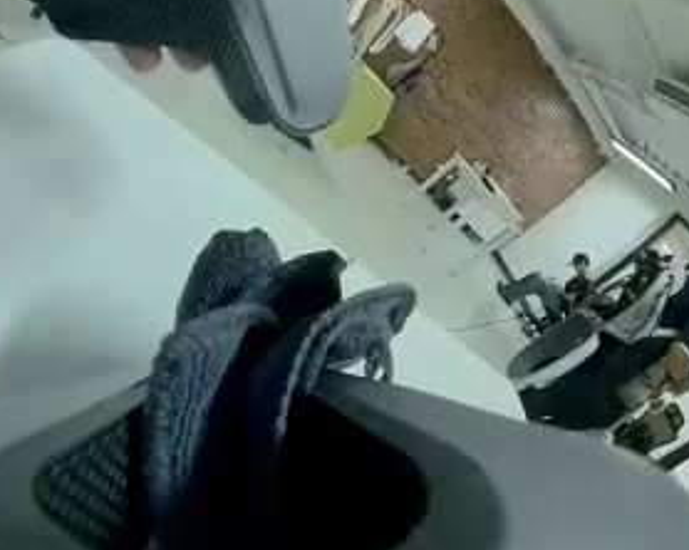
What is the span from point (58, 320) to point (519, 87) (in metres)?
5.54

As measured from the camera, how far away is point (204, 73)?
2.19 m

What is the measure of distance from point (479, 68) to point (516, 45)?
573 millimetres

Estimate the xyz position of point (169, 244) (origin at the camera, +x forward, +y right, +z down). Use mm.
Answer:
(189, -94, -14)

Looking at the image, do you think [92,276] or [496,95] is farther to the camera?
[496,95]

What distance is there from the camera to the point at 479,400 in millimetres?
412

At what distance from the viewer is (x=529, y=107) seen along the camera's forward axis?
469.1 cm

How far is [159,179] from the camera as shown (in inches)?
8.12

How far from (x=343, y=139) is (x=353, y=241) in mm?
781

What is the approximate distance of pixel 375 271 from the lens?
7.830 ft

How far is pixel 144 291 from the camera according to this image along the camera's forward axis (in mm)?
162

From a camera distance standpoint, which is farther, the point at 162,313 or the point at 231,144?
the point at 231,144

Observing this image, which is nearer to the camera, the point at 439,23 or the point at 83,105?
the point at 83,105

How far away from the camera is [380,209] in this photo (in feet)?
10.41

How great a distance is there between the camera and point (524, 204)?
5671mm

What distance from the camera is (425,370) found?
35.0cm

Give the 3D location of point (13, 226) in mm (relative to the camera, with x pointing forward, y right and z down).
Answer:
(116, -135, -14)

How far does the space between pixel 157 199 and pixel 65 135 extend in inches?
2.60

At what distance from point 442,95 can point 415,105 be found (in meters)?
0.37

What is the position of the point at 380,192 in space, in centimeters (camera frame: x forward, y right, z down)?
(346.3, 34.6, -75.1)

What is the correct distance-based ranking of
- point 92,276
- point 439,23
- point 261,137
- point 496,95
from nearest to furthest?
point 92,276
point 261,137
point 439,23
point 496,95

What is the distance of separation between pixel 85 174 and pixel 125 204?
0.089ft

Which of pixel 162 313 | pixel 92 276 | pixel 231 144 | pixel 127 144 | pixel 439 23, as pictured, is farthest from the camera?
pixel 439 23
